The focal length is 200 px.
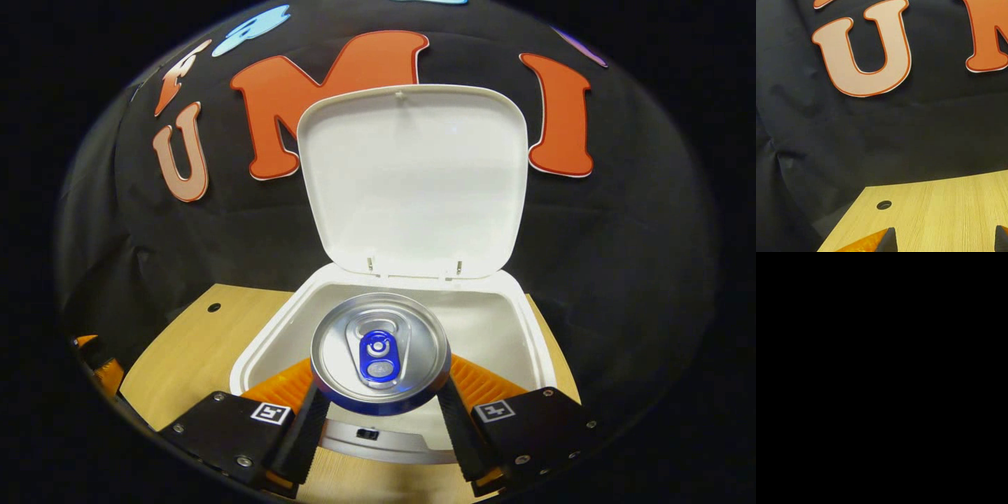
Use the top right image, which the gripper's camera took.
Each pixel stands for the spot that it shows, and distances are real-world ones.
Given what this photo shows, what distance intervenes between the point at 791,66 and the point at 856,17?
29.4 cm

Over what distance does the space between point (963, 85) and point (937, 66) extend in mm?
92

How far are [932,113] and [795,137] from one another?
1.676 ft

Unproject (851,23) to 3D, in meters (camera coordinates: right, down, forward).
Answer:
(-0.118, -0.347, 0.534)

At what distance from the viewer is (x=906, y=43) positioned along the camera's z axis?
1.647 ft

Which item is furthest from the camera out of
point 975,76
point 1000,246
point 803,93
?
point 803,93

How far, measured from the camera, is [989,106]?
0.486 metres

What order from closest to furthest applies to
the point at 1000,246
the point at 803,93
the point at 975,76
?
the point at 1000,246 < the point at 975,76 < the point at 803,93

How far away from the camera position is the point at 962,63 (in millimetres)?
478

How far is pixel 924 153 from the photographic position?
580mm

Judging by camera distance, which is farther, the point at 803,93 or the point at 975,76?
the point at 803,93

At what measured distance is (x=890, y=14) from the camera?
19.17 inches

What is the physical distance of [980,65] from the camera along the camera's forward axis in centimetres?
45.1

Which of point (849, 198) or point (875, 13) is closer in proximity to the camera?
point (875, 13)

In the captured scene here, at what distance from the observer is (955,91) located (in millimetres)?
506

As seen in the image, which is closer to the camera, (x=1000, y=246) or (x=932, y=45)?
(x=1000, y=246)

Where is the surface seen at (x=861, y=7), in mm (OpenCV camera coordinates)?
(-98, -403, 506)

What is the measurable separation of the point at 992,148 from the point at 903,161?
278mm

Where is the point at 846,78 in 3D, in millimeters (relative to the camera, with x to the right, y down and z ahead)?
(-113, -159, 582)

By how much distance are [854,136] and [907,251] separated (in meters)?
0.416

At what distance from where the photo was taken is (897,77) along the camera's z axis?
53.6 centimetres

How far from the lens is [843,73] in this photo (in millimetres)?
580

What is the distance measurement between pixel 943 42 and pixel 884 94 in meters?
0.231
